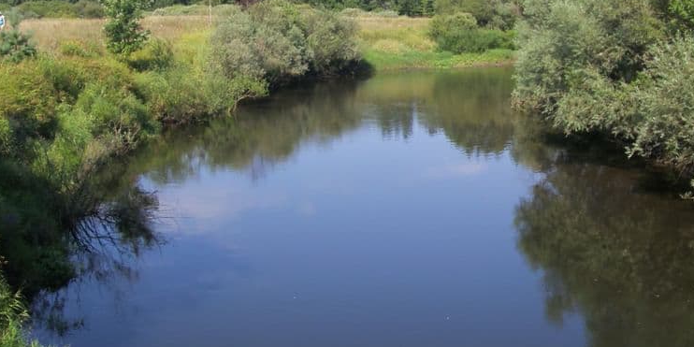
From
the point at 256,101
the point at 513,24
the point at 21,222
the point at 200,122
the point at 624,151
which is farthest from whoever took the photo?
the point at 513,24

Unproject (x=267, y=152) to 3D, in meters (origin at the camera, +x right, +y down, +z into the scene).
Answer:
(-2.61, -0.67, 25.73)

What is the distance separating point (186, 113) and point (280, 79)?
11046 mm

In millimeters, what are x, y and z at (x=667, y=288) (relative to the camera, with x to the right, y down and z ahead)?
(5836, 2095, 14173)

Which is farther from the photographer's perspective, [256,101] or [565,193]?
[256,101]

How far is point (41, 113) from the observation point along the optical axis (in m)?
20.5

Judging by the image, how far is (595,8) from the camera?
21369mm

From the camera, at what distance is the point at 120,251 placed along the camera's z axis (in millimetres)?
16169

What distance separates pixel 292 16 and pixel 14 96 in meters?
23.2

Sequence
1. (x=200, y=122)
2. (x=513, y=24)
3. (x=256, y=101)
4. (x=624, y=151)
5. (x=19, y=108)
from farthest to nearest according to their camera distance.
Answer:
1. (x=513, y=24)
2. (x=256, y=101)
3. (x=200, y=122)
4. (x=624, y=151)
5. (x=19, y=108)

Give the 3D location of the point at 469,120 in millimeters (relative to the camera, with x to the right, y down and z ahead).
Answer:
(4946, -2144, 31462)

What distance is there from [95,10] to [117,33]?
927 inches

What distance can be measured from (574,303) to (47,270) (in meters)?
9.35

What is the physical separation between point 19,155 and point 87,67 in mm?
8630

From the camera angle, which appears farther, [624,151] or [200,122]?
[200,122]

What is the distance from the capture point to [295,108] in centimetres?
3472

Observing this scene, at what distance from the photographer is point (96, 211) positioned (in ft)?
56.6

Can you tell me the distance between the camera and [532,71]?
89.9 feet

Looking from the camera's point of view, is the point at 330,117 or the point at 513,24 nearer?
the point at 330,117

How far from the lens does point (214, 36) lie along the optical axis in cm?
3515

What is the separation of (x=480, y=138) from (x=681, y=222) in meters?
11.0

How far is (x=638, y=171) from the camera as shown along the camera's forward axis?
2159 centimetres

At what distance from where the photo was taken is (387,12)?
221 ft
